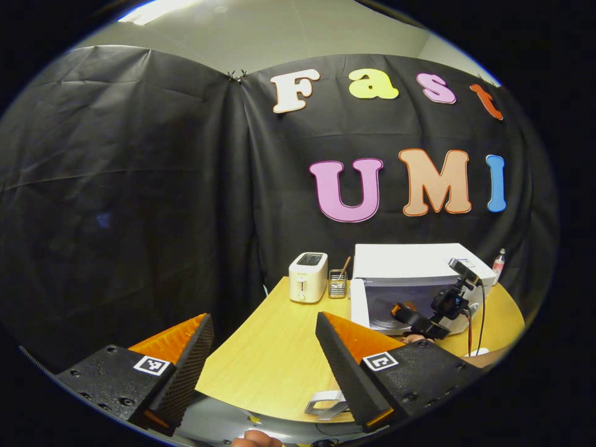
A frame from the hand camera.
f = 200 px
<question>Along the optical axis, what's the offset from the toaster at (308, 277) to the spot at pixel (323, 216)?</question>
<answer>0.216 meters.</answer>
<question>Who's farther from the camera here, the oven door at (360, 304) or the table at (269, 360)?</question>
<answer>The table.</answer>
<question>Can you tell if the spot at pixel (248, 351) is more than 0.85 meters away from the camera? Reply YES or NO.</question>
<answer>NO.</answer>
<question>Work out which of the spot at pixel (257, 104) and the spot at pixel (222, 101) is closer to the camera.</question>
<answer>The spot at pixel (222, 101).</answer>
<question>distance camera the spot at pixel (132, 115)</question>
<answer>0.344 meters.</answer>
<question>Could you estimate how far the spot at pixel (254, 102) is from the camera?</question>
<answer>0.842 meters.</answer>
